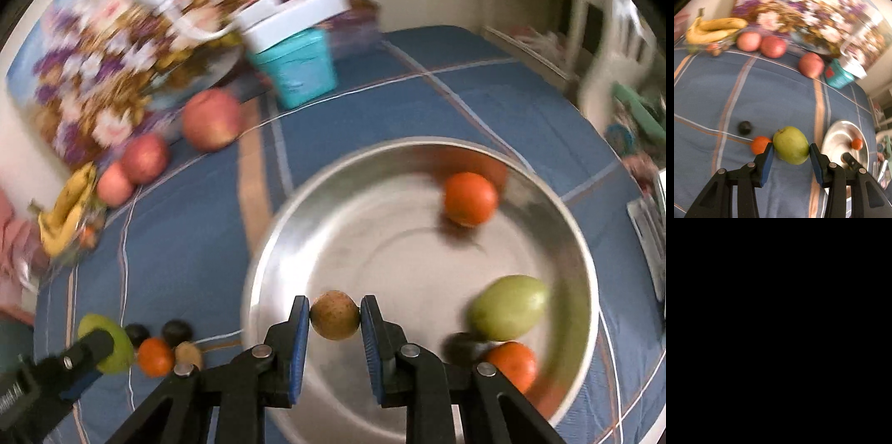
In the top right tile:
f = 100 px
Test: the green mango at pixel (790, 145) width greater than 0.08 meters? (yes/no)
no
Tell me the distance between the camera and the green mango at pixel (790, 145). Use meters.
0.103 meters
